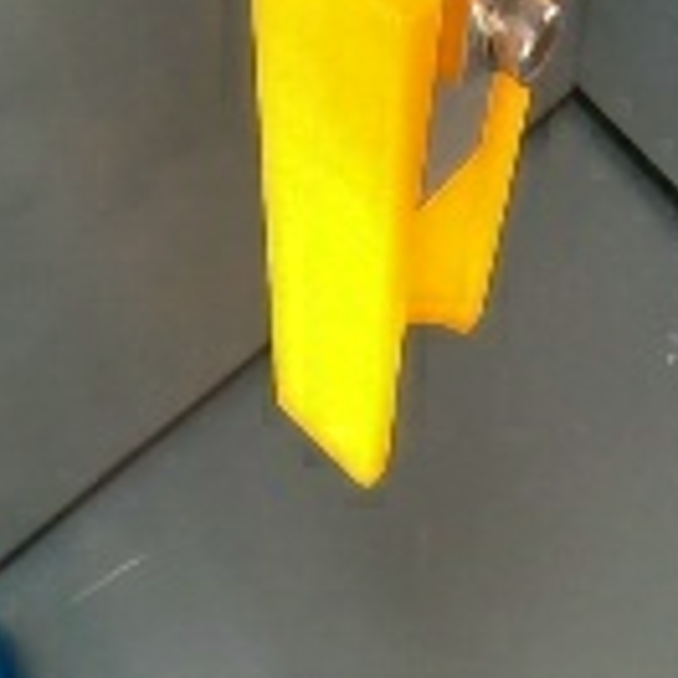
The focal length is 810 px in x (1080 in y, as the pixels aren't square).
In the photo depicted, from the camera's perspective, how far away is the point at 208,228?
1.088 ft

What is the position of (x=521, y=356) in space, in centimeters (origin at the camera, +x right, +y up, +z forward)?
(7.9, -0.5, 35.3)

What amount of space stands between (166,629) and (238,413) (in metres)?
0.072

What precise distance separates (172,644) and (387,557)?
86 mm

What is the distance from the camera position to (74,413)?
31.9cm

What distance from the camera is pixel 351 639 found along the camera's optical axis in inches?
12.14

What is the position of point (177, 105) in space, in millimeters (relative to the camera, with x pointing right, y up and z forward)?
(-65, 71, 319)

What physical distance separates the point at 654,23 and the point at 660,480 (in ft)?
0.543

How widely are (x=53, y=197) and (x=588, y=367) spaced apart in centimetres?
22.7

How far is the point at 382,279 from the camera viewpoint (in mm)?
147

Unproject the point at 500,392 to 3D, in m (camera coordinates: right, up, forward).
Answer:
(0.069, -0.017, 0.347)

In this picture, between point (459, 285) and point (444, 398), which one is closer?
point (459, 285)

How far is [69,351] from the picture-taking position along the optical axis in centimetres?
31.5

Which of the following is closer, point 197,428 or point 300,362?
point 300,362

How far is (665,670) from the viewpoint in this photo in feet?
0.986

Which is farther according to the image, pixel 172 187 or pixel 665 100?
pixel 665 100

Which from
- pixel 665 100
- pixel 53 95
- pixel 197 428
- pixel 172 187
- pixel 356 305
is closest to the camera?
pixel 356 305

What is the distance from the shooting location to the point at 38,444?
12.39 inches

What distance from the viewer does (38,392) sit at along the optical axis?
31.2cm

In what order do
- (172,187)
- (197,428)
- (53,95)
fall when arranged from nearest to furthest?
(53,95)
(172,187)
(197,428)

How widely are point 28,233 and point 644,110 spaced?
28.1 cm

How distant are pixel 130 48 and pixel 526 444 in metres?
0.200

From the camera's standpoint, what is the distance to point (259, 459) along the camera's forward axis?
1.109 feet
